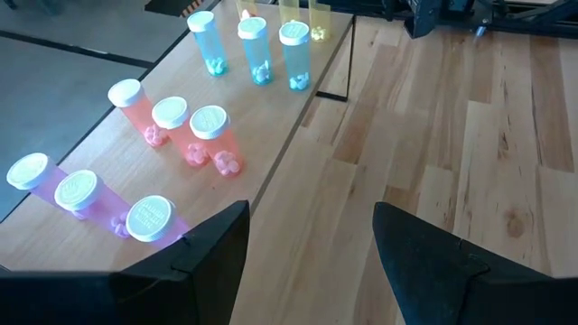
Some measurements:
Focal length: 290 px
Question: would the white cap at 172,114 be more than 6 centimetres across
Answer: no

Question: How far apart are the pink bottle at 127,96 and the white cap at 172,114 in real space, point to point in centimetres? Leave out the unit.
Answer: 5.1

